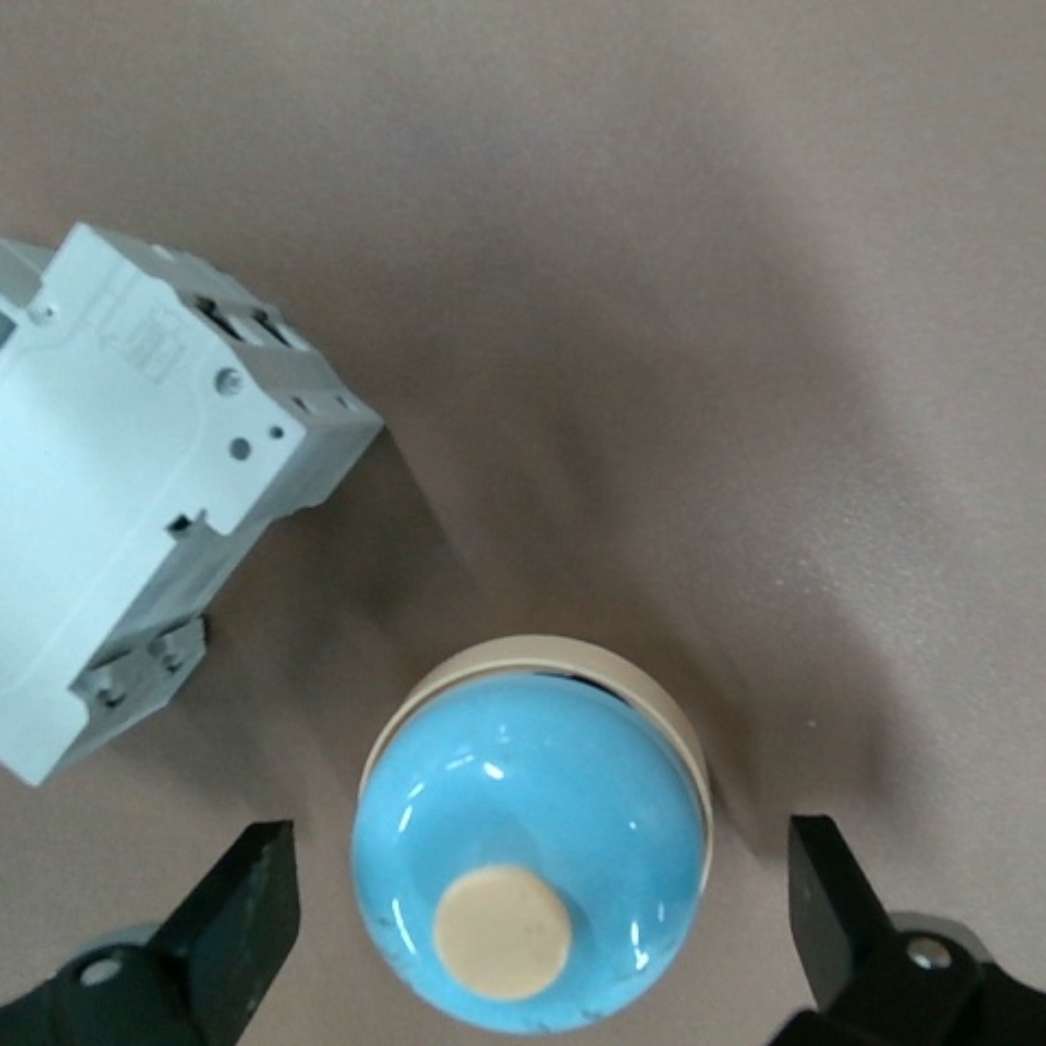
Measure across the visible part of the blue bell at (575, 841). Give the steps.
Actual size ~ 5.7 cm
Edge pixels: (355, 810), (711, 860)
Apparent size = sqrt((711 - 355)**2 + (860 - 810)**2) = 359 px
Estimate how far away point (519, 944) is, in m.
0.118
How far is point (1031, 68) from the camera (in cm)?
13.4
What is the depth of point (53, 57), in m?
0.145
